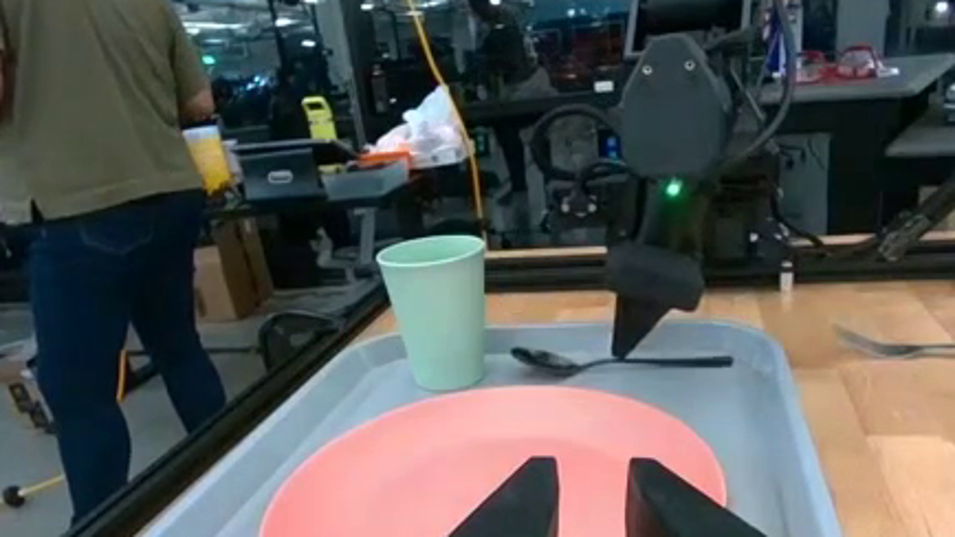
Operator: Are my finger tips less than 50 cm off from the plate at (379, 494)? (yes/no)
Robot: Yes.
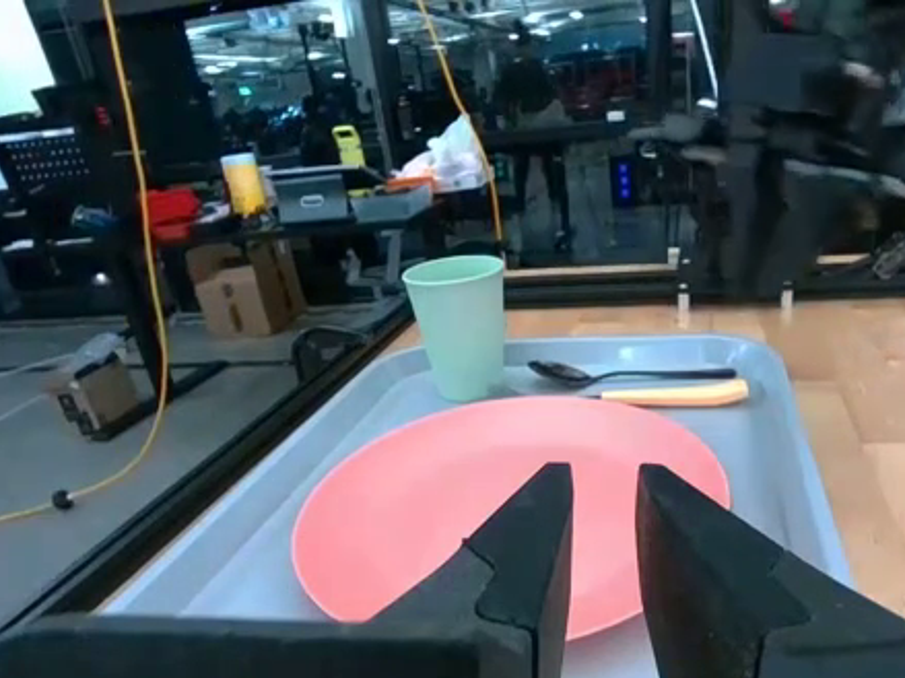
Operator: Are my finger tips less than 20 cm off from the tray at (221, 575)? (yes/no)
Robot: No.
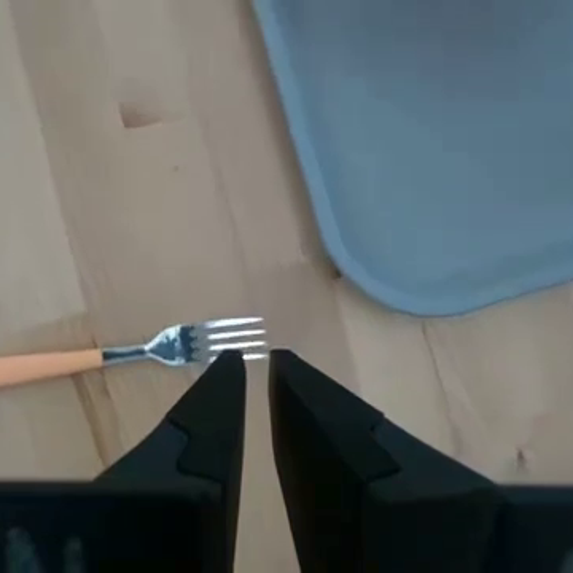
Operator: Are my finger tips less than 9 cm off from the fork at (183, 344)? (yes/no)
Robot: No.
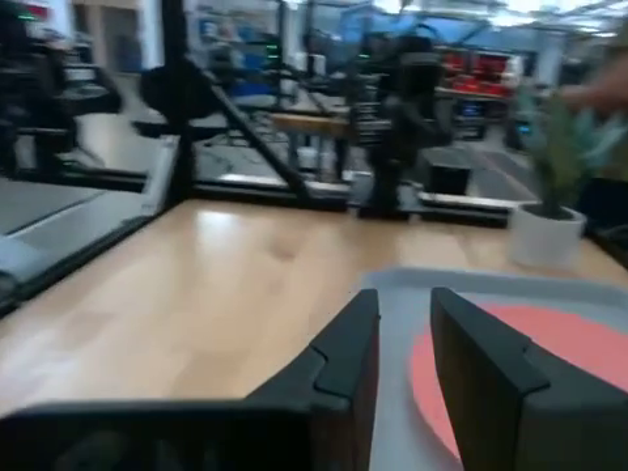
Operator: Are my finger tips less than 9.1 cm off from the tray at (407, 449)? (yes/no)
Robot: No.
